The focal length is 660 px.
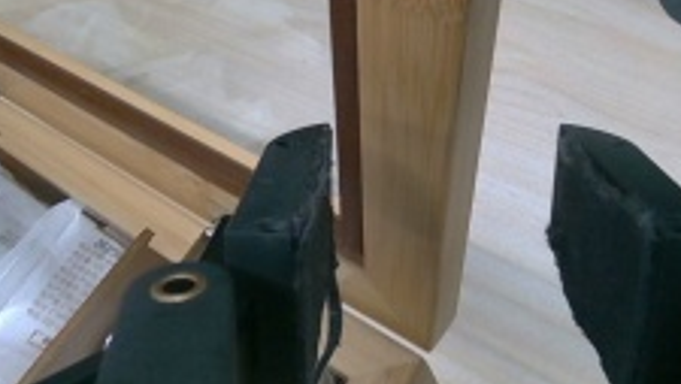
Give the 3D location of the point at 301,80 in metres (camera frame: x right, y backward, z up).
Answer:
(-0.017, -0.289, 0.050)

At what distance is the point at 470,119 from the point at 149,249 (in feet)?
0.346

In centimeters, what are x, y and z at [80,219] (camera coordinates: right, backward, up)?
(-7.7, -20.3, -0.8)

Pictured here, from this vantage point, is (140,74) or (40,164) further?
(140,74)

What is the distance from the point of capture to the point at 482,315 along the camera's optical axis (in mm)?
225

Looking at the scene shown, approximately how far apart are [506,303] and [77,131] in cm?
14.7

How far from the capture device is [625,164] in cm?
8.0

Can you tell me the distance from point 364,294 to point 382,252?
0.064 ft

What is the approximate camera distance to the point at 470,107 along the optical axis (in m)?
0.103

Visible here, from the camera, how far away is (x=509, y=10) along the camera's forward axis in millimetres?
281

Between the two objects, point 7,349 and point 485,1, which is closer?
point 485,1

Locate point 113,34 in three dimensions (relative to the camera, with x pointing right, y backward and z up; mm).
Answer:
(-112, -328, 78)

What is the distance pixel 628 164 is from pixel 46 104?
17.2cm

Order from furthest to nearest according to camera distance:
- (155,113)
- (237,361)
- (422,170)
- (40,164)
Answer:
(40,164), (155,113), (422,170), (237,361)

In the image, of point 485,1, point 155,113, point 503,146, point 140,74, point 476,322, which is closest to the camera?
point 485,1

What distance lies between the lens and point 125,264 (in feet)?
0.579

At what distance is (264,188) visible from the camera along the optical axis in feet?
0.265

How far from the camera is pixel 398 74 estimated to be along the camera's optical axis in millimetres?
100

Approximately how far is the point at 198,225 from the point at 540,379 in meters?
0.119

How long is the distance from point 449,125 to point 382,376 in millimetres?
70

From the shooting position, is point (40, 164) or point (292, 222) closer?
point (292, 222)

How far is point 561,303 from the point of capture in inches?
8.70

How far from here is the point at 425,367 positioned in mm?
151
